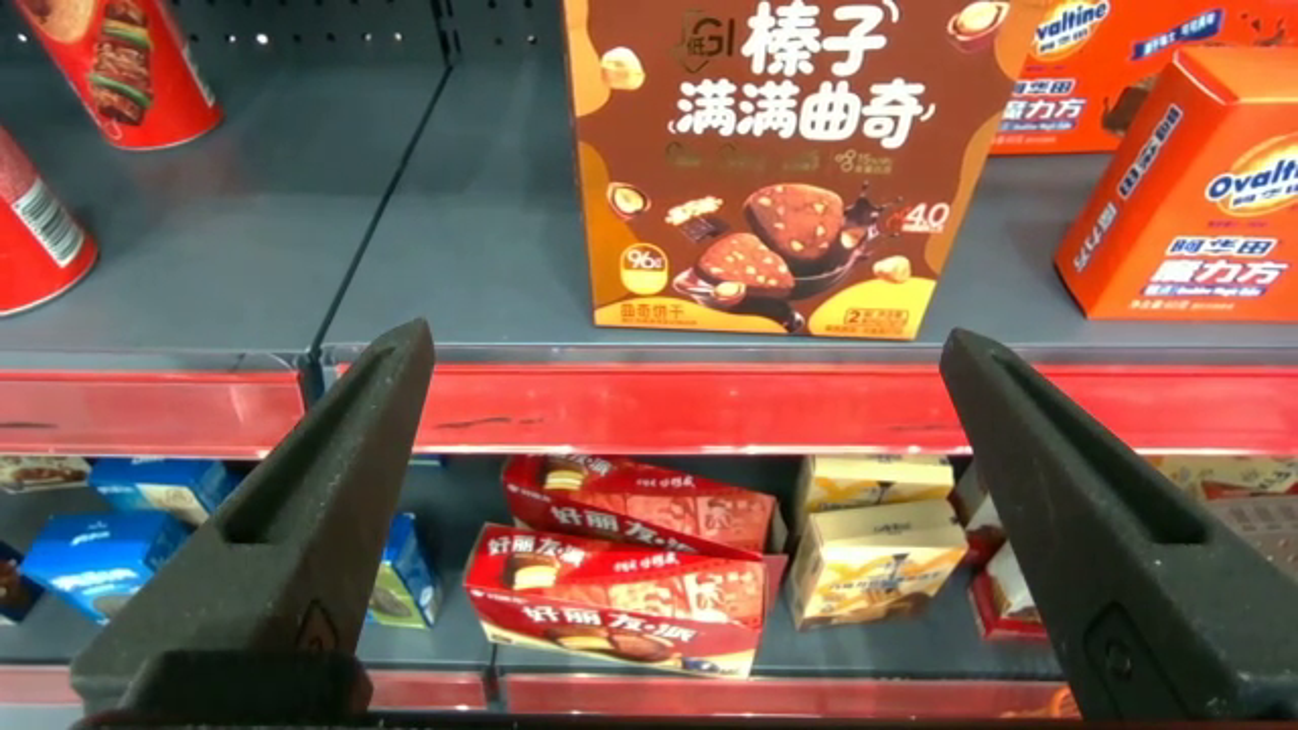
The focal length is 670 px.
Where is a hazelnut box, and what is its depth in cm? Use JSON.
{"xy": [783, 163], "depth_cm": 21.7}
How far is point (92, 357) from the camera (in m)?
0.290
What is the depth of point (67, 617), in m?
0.631
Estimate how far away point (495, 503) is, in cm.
67.6
